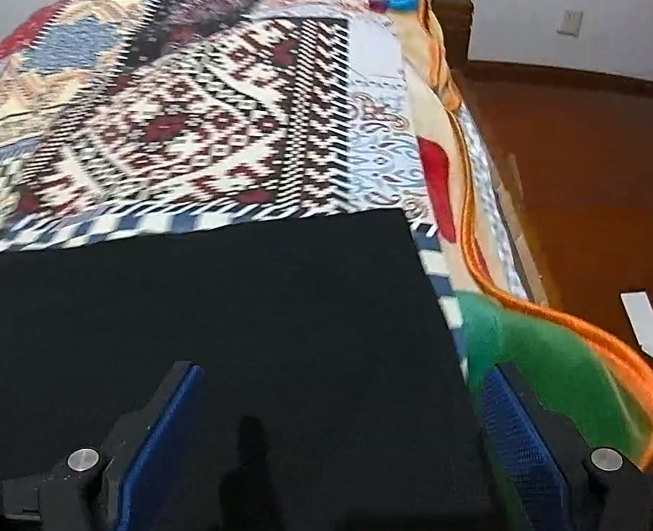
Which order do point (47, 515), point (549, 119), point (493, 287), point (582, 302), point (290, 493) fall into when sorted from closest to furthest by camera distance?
point (47, 515), point (290, 493), point (493, 287), point (582, 302), point (549, 119)

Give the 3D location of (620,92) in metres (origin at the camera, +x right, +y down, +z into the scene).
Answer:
(1.125, -0.664, 1.351)

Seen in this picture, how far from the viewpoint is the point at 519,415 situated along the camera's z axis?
0.268ft

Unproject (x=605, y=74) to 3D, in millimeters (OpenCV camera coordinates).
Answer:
(1061, -728, 1347)

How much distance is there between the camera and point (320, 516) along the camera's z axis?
11.4 centimetres

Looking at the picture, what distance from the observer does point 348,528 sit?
111 millimetres

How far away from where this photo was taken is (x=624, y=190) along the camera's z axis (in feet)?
3.37

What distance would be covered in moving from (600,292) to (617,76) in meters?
1.07

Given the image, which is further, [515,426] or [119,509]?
[515,426]

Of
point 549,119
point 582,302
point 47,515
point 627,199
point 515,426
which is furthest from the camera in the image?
point 549,119

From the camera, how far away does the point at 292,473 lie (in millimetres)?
122

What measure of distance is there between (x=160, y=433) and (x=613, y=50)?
181.9 centimetres

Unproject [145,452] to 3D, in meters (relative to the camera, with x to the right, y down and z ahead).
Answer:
(-0.033, 0.034, 0.072)

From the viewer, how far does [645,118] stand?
1248 millimetres

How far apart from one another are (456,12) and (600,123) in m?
0.88

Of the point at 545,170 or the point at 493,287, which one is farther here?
the point at 545,170

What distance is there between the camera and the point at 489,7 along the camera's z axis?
3.951 feet

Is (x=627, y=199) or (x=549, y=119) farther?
(x=549, y=119)

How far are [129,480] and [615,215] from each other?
120.7 cm

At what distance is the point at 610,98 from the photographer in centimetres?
131.2

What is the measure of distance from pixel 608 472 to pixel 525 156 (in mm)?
1214

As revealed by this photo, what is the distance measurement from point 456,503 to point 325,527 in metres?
0.04

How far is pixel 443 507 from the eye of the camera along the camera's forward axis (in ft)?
0.37
